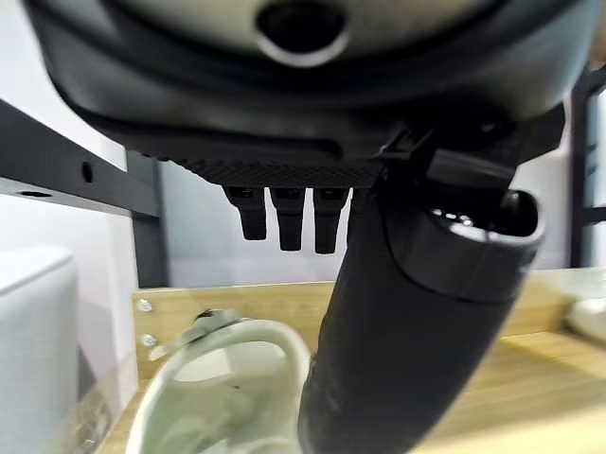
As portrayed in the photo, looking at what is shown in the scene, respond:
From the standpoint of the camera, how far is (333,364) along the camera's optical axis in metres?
0.08

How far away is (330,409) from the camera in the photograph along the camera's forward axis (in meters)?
0.08

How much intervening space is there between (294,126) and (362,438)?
0.08 m

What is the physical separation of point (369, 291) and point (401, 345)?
0.01 metres

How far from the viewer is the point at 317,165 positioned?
6.9 cm

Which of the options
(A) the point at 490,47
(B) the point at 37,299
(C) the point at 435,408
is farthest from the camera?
(B) the point at 37,299

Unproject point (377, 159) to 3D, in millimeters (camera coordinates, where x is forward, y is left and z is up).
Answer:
(64, -13, 18)

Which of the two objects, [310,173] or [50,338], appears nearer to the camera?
[310,173]

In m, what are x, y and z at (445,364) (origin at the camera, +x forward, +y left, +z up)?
(0.062, -0.028, -0.027)

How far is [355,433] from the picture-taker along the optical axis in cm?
7.6

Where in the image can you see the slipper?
(222, 388)

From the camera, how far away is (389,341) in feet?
0.20

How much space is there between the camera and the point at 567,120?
579 mm

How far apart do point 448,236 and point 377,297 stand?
0.062 ft

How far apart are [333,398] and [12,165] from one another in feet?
0.45

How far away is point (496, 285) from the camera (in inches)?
2.10

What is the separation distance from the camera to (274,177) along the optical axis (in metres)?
0.08

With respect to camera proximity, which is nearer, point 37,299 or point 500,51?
point 500,51
